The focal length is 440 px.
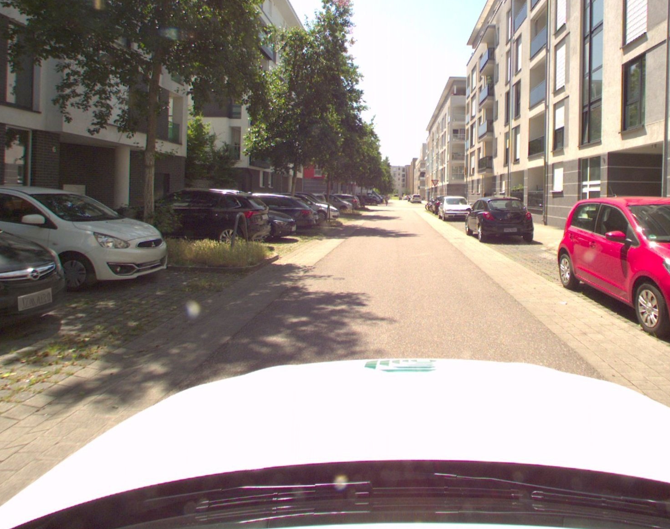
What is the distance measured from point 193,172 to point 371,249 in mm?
16953

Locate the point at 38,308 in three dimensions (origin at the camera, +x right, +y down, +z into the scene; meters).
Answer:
(-3.05, 0.40, 5.24)

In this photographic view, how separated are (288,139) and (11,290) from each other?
15.7 meters

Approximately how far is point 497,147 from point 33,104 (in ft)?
90.7

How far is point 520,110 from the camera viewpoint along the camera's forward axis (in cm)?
2459

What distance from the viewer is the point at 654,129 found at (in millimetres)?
11379

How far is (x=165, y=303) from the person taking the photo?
6467 mm

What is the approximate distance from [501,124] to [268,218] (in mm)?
23399

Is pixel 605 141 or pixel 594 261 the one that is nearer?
pixel 594 261

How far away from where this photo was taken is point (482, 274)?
26.7 ft

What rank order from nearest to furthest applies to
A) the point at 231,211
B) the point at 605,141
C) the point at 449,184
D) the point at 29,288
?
the point at 29,288 < the point at 231,211 < the point at 605,141 < the point at 449,184

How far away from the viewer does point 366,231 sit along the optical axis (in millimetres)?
18347

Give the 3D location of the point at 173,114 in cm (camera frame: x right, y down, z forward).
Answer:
(-758, -712, 2147)

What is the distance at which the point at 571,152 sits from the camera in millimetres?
17404

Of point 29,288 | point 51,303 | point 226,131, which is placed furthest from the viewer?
point 226,131

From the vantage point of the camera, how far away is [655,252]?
14.5ft

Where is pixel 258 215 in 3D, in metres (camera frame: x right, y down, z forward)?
(-1.94, -1.32, 12.01)

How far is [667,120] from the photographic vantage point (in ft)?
34.4

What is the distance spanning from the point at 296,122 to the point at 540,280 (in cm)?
1517

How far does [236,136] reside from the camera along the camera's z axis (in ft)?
108

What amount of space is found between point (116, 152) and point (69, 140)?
1644 mm

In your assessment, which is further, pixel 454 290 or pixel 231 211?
pixel 231 211

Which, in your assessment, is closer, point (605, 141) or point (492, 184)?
point (605, 141)
